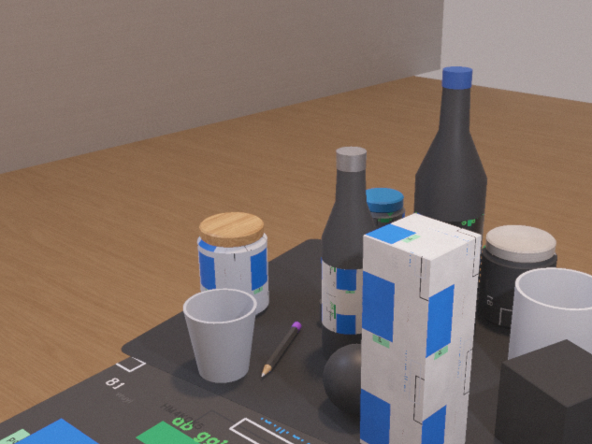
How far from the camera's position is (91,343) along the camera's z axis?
2.51 meters

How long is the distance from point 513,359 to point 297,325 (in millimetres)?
282

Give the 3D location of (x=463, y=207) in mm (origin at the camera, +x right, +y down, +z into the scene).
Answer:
(173, -15, 816)

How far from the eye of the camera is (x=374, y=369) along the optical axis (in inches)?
26.87

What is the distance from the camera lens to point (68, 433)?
2.457 ft

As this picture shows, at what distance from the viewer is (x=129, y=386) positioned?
2.685 feet

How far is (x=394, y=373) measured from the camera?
666 millimetres

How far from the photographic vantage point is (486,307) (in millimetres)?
916

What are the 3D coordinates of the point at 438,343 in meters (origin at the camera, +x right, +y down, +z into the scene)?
(0.115, 0.099, 0.641)

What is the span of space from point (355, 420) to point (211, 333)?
16.4 centimetres

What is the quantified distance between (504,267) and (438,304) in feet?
0.93

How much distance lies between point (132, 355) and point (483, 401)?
0.38 metres

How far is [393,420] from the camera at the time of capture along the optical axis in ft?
2.24

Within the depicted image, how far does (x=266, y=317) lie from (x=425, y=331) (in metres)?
0.35

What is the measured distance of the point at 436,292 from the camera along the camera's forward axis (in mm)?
618

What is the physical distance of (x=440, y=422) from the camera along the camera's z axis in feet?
2.23

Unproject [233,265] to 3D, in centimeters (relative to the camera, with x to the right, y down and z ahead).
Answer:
(-7.2, 5.0, 90.7)
